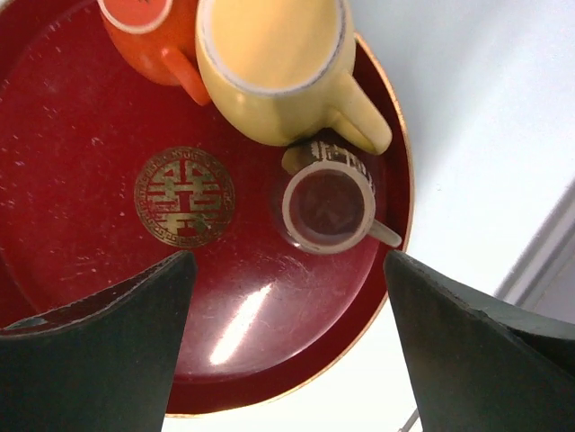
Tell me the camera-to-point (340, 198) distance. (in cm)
15.8

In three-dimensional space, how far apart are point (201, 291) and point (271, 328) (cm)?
5.8

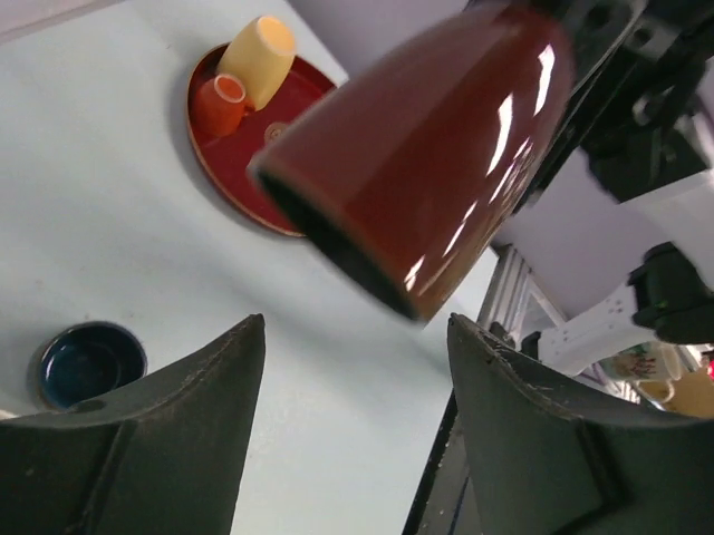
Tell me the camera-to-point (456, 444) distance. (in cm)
66.4

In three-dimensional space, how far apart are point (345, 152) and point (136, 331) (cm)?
40.5

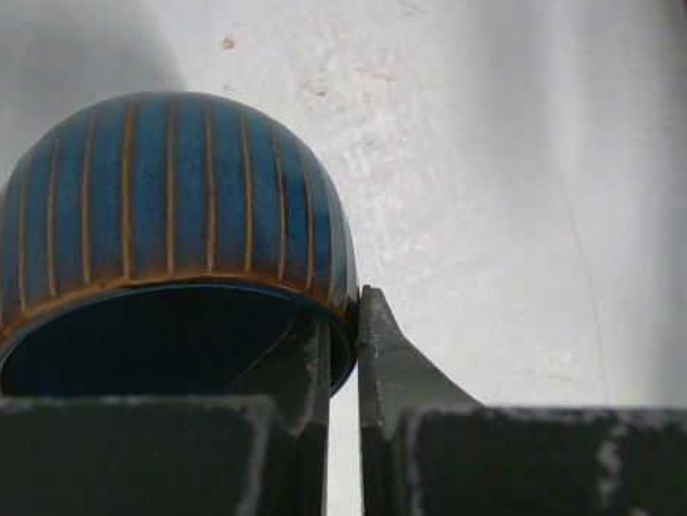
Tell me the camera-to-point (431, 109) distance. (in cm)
23.2

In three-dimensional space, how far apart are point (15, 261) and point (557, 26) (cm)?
22.4

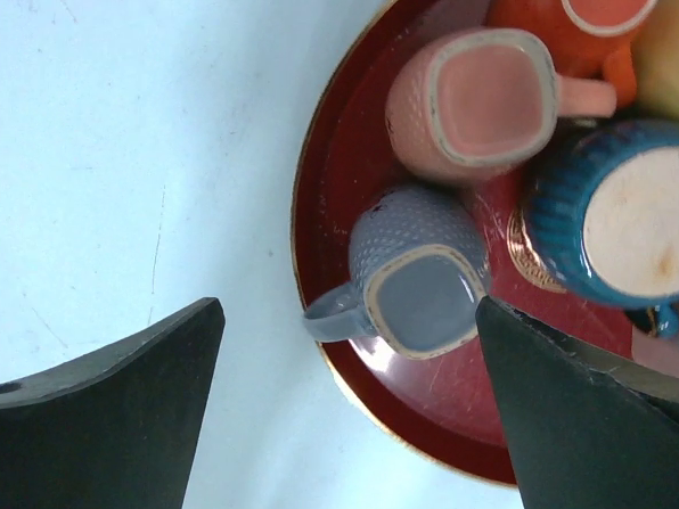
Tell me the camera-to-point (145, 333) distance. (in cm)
10.8

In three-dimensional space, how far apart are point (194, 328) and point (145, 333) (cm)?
1.9

